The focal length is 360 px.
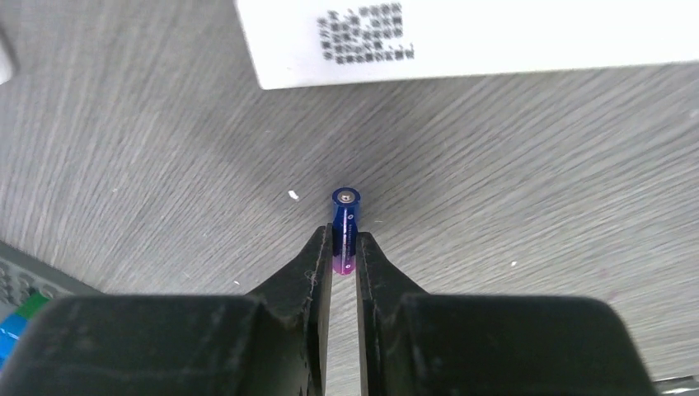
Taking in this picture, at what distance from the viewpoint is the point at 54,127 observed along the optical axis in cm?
16.0

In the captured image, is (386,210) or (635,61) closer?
(635,61)

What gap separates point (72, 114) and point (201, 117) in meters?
0.06

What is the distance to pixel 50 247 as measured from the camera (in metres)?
0.23

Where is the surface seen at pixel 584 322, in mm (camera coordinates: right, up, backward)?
(22, -11, -33)

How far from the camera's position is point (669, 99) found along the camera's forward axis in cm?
10.0

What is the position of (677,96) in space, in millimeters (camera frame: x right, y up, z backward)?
(91, 29, -99)

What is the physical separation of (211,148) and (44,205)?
0.13 m

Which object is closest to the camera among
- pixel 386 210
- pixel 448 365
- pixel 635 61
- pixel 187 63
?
pixel 448 365

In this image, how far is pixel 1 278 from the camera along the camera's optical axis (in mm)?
242

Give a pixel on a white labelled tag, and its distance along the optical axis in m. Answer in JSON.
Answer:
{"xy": [462, 37], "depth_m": 0.100}

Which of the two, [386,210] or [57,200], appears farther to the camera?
[57,200]

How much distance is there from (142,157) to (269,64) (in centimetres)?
8.5

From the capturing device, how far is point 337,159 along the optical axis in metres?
0.14

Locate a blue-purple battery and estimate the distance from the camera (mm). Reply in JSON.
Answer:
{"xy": [344, 209], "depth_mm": 136}

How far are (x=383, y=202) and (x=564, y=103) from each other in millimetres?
70

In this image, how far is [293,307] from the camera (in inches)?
2.83

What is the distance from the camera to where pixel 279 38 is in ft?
0.35

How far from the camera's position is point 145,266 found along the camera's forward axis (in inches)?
8.42
